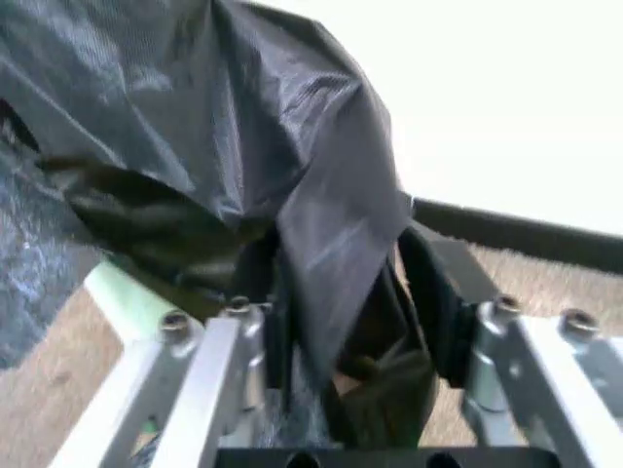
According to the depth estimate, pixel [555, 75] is thirty-eight centimetres from the camera.
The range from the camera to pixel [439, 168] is forty-eight centimetres.
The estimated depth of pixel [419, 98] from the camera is forty-three centimetres.
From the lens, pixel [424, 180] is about forty-nine centimetres away.
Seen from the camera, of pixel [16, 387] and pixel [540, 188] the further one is pixel [540, 188].
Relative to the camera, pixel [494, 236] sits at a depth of fifty centimetres.
